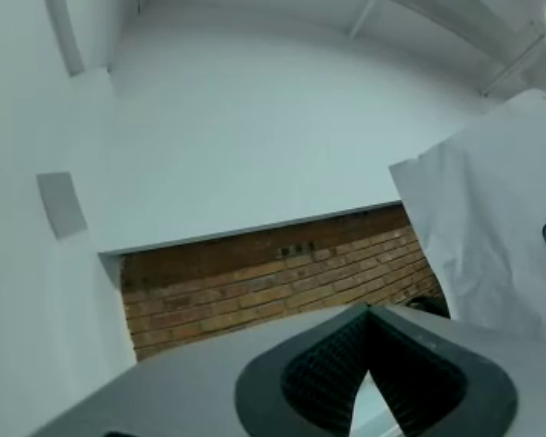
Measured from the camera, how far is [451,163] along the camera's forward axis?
18.2 centimetres

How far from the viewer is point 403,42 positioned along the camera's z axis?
1680mm

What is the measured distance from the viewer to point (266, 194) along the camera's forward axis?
1043 millimetres

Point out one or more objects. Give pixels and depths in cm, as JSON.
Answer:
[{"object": "sheet", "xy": [511, 234], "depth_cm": 14.2}]

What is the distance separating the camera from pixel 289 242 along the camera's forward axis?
1139 millimetres

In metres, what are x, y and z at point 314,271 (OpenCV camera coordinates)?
(0.190, 0.258, 1.107)

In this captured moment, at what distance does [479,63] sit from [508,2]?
4.024ft

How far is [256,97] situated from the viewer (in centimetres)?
120.6

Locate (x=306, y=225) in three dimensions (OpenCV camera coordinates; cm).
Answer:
(16.7, 3.6, 117.8)

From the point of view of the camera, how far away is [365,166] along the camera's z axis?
3.878ft

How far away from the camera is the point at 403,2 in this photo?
4.215 ft

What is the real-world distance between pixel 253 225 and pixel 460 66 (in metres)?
3.14

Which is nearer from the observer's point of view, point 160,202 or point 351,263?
point 160,202

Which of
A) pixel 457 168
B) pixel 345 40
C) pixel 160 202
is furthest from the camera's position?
pixel 345 40

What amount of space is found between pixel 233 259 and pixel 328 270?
44.8 cm

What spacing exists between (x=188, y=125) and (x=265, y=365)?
119.4 centimetres

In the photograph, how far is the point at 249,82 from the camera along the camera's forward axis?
123.6 centimetres

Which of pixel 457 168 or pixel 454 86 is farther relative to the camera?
pixel 454 86
